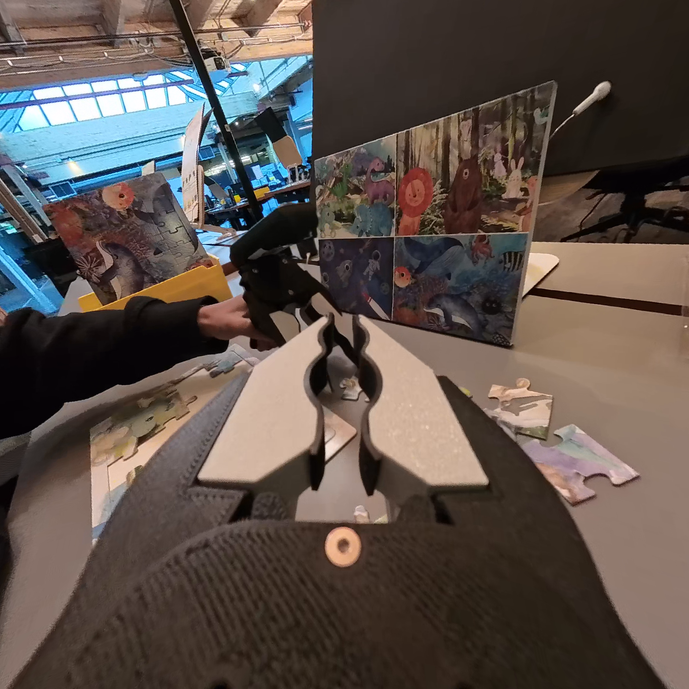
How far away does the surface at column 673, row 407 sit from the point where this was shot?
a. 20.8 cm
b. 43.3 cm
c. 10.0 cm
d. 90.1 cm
a
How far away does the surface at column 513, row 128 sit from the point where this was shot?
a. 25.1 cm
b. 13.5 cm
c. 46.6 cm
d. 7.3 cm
a
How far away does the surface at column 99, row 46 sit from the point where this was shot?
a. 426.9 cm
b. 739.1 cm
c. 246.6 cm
a
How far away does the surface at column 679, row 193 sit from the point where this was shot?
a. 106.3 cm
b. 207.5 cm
b
